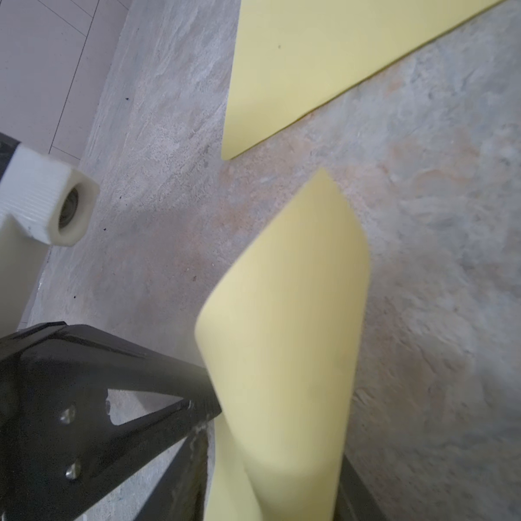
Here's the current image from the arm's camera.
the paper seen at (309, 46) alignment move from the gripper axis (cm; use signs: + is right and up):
2.4, 11.8
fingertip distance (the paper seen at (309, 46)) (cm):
16.4
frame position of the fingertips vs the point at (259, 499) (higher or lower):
higher
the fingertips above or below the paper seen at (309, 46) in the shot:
below
